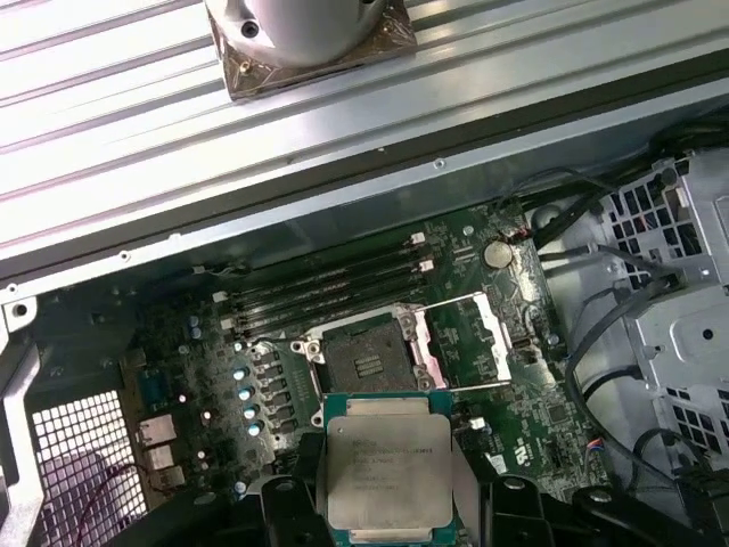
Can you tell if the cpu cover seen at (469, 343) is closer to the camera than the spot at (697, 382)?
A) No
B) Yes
A) No
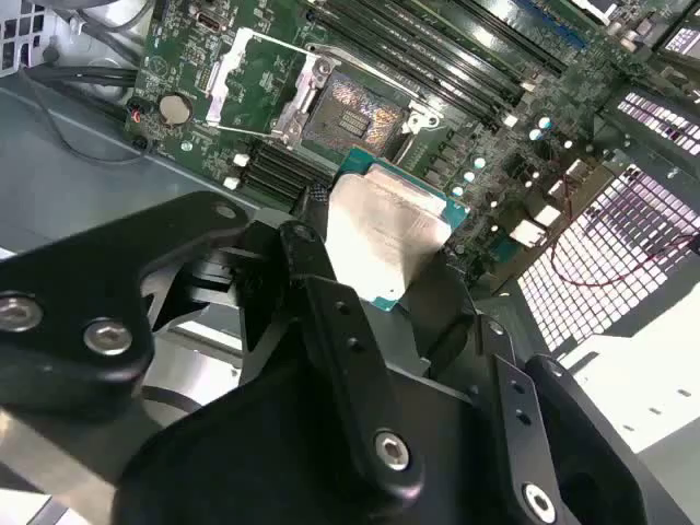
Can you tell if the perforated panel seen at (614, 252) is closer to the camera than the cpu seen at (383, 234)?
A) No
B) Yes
A) No
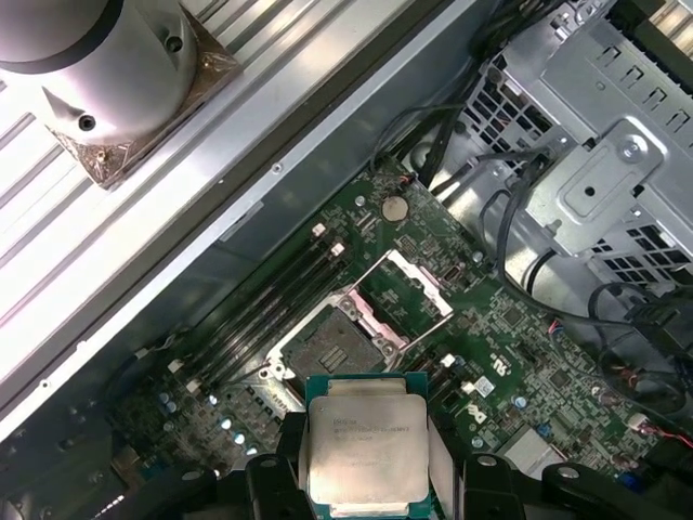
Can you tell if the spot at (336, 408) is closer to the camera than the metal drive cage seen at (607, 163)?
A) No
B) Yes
B) Yes
